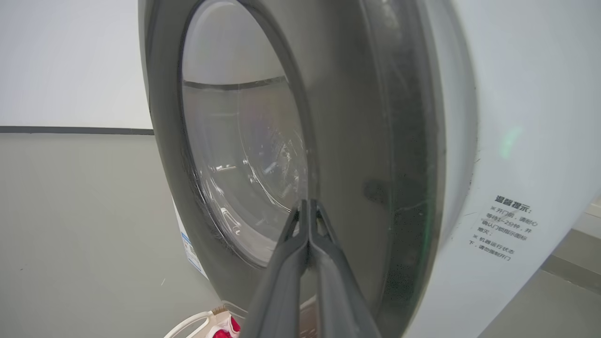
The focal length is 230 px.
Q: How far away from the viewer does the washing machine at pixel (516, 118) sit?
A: Approx. 13.4 cm.
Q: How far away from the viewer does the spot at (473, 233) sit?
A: Approx. 16.9 cm.
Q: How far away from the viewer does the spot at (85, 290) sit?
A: Approx. 56.7 cm.
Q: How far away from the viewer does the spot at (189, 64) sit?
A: Approx. 28.9 cm.
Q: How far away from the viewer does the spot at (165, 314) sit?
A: Approx. 54.2 cm.
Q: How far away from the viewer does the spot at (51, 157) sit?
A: Approx. 110.9 cm.
